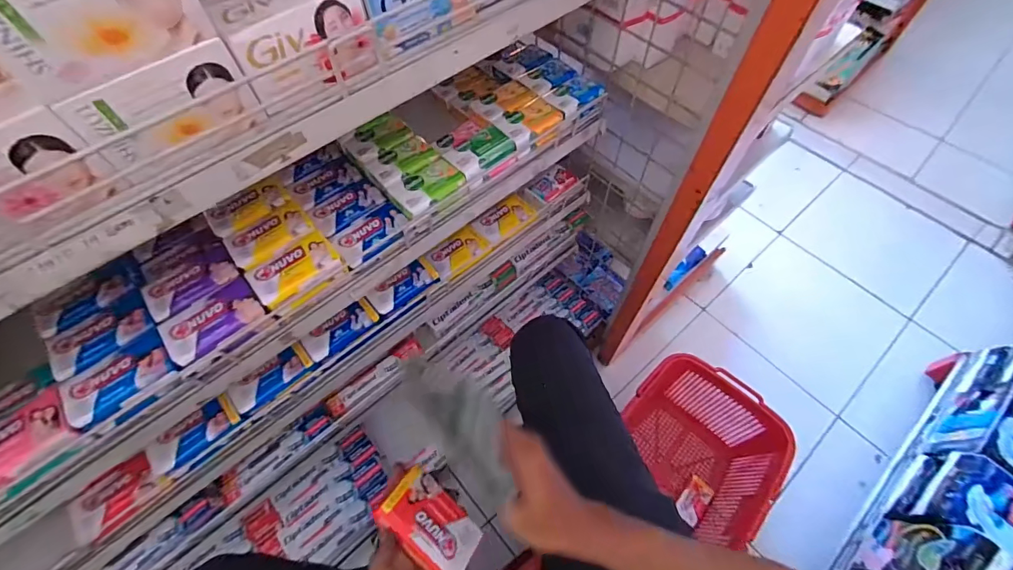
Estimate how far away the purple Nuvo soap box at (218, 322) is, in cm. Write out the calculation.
Edges: (165, 350), (256, 296)
Real span ≈ 10.0 cm
Span in pixels = √((256 - 165)² + (350 - 296)²) = 106 px
Focal length ≈ 430 px
Depth = focal length · real span / span in pixels = 430 · 10.0 / 106 = 40.6 cm
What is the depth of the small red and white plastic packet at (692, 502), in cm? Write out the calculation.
Edges: (706, 481), (683, 519)
Real span ≈ 9.7 cm
Span in pixels = √((706 - 683)² + (519 - 481)²) = 44 px
Depth = focal length · real span / span in pixels = 430 · 9.7 / 44 = 94.8 cm
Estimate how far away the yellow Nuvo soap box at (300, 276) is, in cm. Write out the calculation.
Edges: (257, 298), (336, 250)
Real span ≈ 9.4 cm
Span in pixels = √((336 - 257)² + (298 - 250)²) = 92 px
Depth = focal length · real span / span in pixels = 430 · 9.4 / 92 = 43.9 cm
